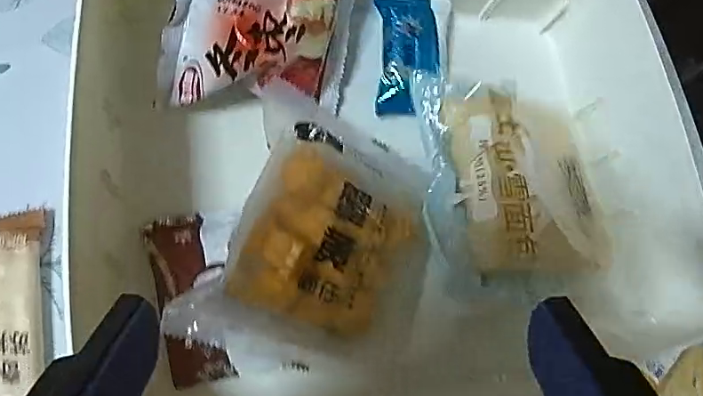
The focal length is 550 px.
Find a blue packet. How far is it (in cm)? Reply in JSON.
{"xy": [407, 53], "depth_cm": 31.6}
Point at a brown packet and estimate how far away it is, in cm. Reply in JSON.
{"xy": [186, 294], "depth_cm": 21.6}
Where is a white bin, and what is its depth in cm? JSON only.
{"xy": [128, 53], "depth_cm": 28.0}
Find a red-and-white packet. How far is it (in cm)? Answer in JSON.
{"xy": [251, 36], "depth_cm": 25.6}
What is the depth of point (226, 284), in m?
0.214
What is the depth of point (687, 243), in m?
0.268
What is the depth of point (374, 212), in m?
0.251
